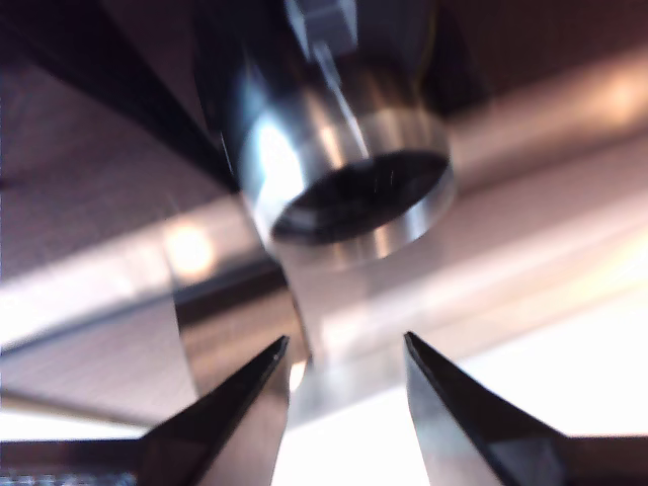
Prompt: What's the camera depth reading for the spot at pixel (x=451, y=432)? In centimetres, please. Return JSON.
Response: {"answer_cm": 9.1}

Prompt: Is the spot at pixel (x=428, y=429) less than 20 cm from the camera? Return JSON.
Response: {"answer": true}

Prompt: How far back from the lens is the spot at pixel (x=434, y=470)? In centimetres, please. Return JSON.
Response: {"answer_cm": 10.4}

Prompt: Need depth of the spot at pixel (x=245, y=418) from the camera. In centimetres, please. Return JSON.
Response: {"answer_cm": 9.0}

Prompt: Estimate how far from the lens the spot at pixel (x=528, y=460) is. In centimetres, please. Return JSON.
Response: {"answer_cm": 6.2}

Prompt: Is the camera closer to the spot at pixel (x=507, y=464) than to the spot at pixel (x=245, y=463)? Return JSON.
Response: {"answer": true}

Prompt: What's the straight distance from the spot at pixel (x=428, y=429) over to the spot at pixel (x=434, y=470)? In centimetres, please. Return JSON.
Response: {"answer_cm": 0.9}

